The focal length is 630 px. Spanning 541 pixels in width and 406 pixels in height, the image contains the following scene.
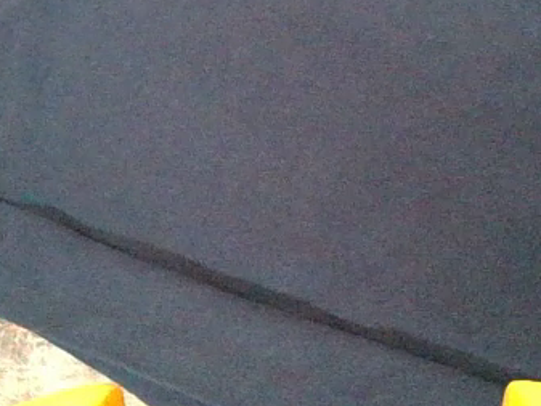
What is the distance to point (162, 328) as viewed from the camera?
0.740ft

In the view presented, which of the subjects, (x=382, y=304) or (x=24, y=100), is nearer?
(x=382, y=304)

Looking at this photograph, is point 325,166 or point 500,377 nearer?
point 500,377

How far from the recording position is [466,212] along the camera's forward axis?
183 mm

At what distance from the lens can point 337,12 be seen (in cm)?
21.9

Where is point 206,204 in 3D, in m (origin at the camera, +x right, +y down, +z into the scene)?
(-0.023, 0.000, 0.228)

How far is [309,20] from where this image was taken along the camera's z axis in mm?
224

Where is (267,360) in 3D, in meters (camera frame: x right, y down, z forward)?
(-0.001, 0.050, 0.204)

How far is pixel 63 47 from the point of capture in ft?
0.930

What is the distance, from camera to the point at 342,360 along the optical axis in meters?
0.191

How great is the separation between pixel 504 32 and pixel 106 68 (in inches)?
6.39

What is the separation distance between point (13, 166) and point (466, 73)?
197 millimetres

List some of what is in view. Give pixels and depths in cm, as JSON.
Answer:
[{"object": "navy cloth", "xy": [352, 39], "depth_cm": 21.4}]

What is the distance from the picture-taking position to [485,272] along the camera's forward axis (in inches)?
6.98

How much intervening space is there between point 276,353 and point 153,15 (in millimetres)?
148

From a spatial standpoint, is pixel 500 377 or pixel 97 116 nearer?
pixel 500 377

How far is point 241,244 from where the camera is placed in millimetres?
218

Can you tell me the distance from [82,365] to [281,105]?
0.396 feet
